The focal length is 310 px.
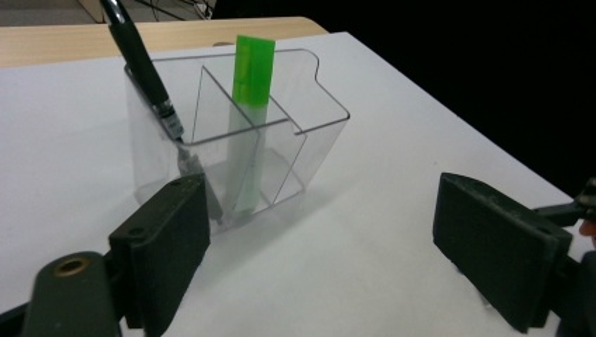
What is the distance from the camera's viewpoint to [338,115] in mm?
218

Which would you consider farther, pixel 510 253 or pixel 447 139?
pixel 447 139

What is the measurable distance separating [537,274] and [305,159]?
16.0 cm

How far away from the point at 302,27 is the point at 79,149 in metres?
0.45

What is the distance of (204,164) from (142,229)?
8.0 centimetres

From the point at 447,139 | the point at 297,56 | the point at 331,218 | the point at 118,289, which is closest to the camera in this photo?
the point at 118,289

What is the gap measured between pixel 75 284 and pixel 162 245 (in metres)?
0.02

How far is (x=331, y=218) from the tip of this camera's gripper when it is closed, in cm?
15.3

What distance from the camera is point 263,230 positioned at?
0.23 m

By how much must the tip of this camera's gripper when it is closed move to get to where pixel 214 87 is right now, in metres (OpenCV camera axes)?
(-0.057, -0.052, 0.058)

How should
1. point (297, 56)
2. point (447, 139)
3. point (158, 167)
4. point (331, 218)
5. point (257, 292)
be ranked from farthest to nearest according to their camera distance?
point (447, 139), point (331, 218), point (297, 56), point (257, 292), point (158, 167)

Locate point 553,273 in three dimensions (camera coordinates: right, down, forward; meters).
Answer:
(0.054, 0.022, 0.063)

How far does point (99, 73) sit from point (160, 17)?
5.083ft

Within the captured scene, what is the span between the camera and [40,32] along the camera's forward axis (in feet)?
1.05

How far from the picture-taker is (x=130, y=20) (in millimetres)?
134

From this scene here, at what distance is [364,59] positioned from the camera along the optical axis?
1.687ft

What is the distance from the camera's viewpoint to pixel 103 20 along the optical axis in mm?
1390

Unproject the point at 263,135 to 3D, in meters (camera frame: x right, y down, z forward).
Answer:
(-0.017, -0.016, 0.155)

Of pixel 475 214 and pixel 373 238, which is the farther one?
pixel 373 238

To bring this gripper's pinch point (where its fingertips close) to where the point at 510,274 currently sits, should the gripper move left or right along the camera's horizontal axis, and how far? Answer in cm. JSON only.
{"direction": "right", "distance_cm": 3.9}

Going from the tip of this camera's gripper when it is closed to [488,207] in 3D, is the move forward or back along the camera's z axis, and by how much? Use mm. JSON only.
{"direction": "back", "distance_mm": 36}

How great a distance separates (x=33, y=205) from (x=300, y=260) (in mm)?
175

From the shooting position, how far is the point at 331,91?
0.40m

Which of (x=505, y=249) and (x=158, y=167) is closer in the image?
(x=505, y=249)

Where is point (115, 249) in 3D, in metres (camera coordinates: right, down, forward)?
(-0.038, 0.017, 0.063)

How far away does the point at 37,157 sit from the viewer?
0.679ft

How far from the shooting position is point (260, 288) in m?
0.20
